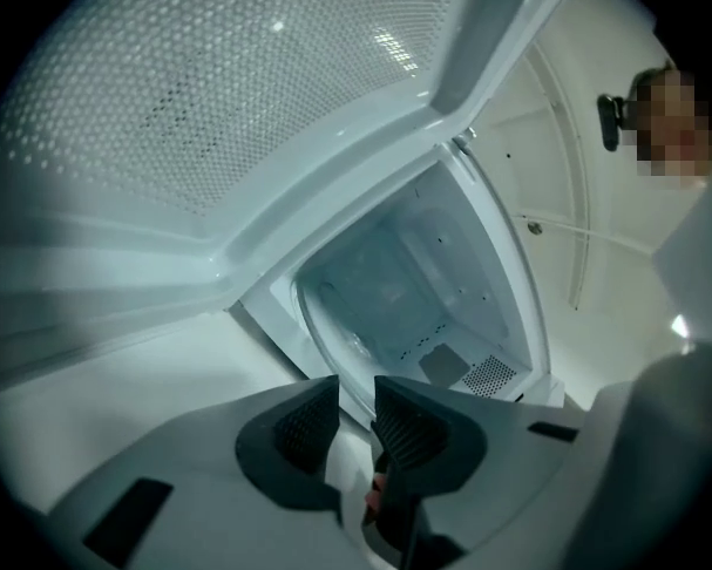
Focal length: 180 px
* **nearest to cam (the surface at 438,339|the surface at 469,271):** The surface at 469,271
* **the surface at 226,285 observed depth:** 3 in
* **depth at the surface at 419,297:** 16 in
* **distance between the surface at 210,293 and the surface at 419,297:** 15 in
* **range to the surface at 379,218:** 13 in
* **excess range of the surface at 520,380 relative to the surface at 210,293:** 3 in
